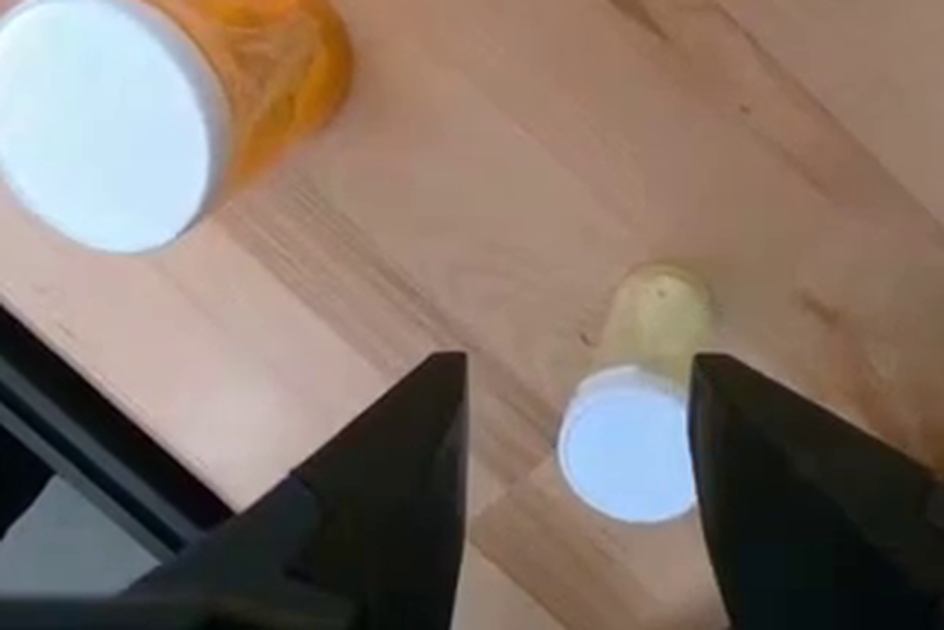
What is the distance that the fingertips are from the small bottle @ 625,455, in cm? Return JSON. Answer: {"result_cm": 5.1}
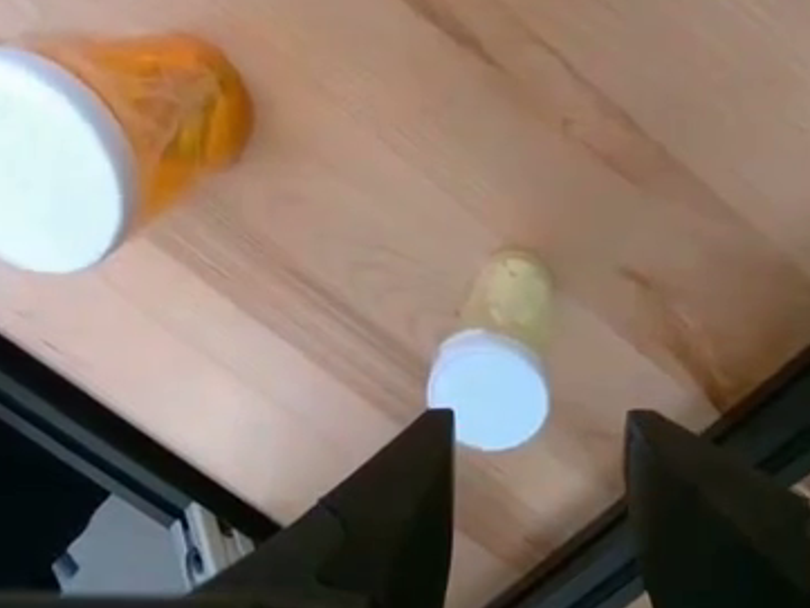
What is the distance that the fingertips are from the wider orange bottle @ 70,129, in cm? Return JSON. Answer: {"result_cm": 10.4}
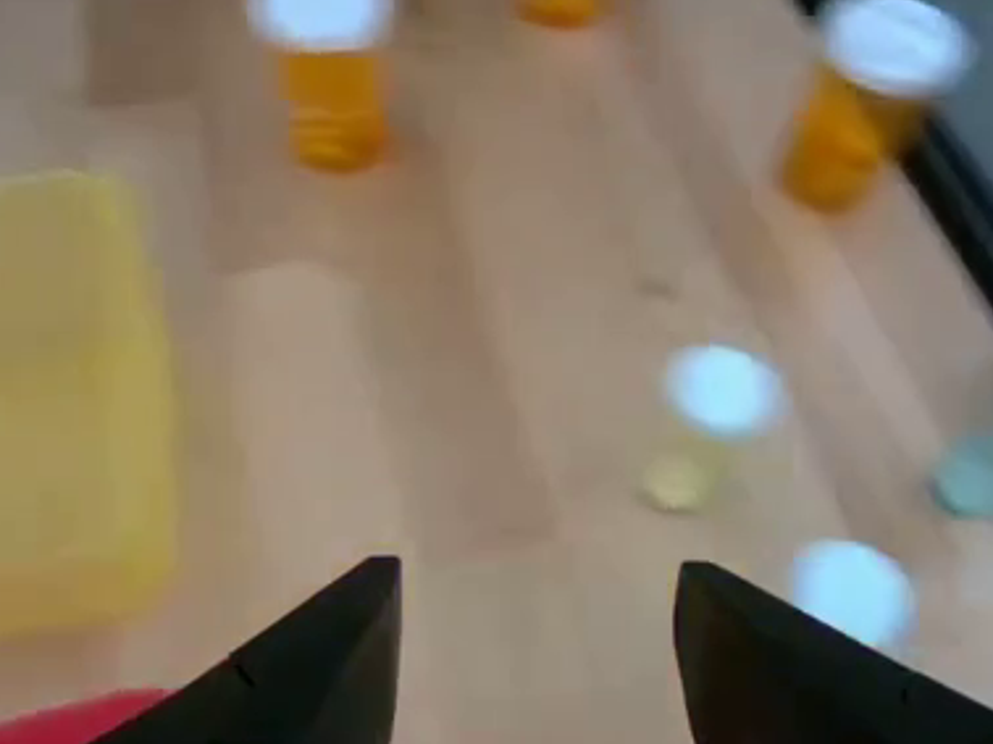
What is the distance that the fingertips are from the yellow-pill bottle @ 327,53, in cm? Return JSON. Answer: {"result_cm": 25.1}
